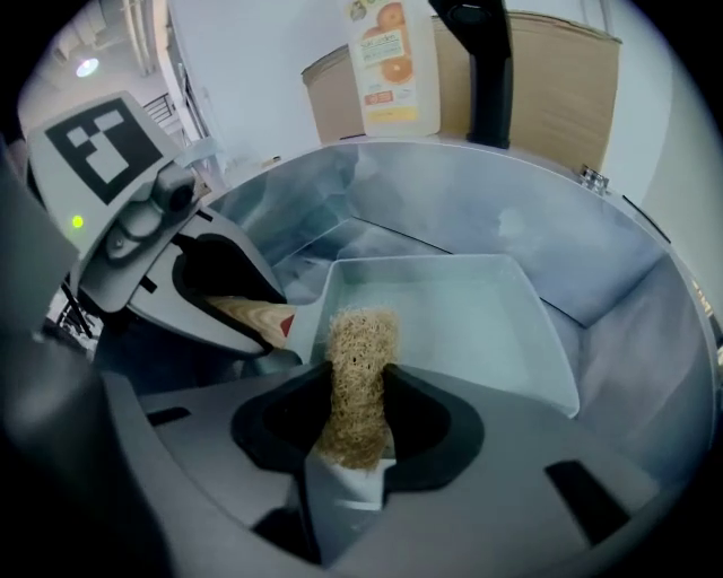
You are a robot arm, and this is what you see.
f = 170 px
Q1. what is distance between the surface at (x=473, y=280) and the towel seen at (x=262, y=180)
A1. This photo doesn't show any towel.

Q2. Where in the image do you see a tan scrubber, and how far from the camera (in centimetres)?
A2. (x=363, y=338), 10.1 centimetres

